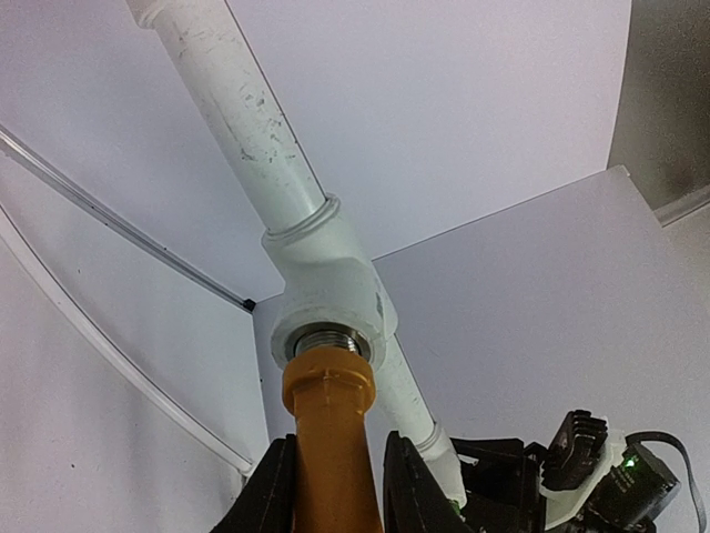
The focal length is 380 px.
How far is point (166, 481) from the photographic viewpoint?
0.425 meters

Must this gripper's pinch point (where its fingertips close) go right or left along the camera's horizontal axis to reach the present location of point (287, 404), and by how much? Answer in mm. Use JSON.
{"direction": "left", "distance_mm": 18}

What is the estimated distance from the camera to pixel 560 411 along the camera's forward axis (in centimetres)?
57.7

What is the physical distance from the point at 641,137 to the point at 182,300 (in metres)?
1.128

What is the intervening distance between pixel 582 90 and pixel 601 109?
8.6cm

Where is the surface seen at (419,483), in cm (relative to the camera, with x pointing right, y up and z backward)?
(1.6, -4.7, -6.9)

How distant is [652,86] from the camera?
0.590m

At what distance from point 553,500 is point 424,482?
21.5 cm

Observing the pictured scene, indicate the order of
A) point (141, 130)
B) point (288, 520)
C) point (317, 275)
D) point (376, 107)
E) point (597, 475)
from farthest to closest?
point (376, 107), point (141, 130), point (597, 475), point (317, 275), point (288, 520)

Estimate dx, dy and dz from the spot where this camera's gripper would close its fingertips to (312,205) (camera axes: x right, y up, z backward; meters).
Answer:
(-0.012, 0.070, -0.036)

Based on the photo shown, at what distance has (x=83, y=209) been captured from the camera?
467mm

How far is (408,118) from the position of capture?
0.544 metres

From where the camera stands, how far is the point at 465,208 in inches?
30.14

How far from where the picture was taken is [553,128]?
608mm

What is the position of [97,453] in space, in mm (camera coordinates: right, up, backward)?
(-298, -232, -344)

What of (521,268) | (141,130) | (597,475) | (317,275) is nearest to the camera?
(317,275)

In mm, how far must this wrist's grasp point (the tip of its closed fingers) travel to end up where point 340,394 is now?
16

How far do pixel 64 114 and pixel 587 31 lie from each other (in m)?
0.774

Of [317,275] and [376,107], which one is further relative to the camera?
[376,107]

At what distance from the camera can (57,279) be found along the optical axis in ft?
1.261

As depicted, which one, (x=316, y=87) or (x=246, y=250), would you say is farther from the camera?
(x=246, y=250)

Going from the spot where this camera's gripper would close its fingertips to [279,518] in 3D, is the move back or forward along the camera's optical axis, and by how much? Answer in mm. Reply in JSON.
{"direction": "back", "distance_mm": 33}

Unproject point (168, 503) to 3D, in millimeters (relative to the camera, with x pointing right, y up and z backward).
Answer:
(-245, -335, -405)

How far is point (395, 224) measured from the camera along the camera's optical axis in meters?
0.768

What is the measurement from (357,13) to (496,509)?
1.644ft

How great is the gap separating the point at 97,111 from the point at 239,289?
1.673 ft

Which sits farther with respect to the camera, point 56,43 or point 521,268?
point 521,268
